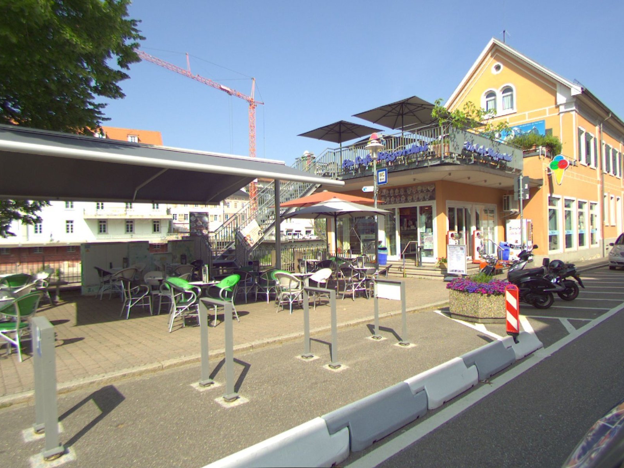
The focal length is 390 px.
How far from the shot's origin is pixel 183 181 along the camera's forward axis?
33.5ft

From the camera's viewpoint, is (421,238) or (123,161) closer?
(123,161)

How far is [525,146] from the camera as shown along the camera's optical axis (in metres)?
17.5

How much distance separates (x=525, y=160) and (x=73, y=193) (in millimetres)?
17611

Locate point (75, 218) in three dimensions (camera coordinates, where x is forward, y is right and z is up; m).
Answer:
(52.60, -32.81, 2.06)

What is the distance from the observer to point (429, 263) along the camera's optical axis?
14428 mm

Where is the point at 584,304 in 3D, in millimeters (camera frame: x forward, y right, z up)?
(8387, 5734, -1429)

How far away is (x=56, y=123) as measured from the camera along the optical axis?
29.8 ft

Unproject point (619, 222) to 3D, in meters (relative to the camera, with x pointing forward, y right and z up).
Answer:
(26.81, 20.71, 0.78)

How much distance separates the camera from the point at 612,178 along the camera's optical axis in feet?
84.5

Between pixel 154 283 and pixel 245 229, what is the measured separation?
208 inches

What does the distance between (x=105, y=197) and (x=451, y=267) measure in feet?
34.9

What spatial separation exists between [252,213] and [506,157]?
10.1 m

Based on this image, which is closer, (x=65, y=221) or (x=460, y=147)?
(x=460, y=147)

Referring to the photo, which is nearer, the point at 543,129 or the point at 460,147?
the point at 460,147

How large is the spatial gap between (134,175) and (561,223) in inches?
733

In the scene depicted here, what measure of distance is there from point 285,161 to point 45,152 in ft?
19.9

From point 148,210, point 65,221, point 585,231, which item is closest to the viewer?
point 585,231

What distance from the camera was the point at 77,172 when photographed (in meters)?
8.38

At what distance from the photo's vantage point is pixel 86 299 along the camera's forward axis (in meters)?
9.53

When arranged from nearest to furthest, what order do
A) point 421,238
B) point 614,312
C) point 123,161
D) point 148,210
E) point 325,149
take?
point 123,161 → point 614,312 → point 421,238 → point 325,149 → point 148,210

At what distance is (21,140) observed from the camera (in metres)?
5.23

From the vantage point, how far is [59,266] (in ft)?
34.1
